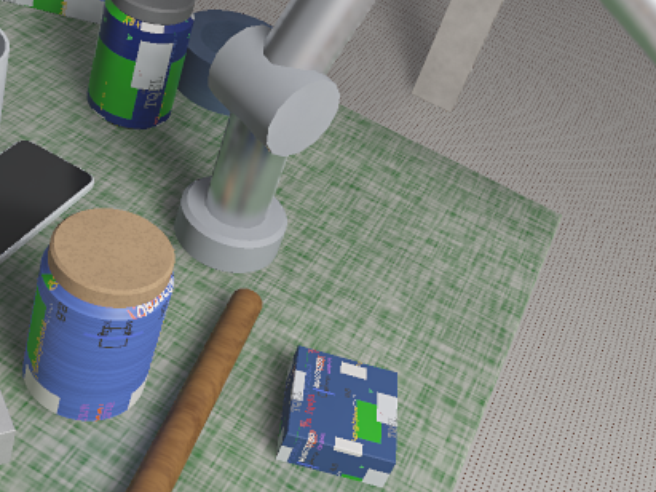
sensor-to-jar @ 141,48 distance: 83.4cm.
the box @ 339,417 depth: 68.2cm.
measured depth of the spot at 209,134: 92.5cm.
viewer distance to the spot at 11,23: 96.2cm.
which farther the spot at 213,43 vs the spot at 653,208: The spot at 653,208.
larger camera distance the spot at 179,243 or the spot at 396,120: The spot at 396,120.
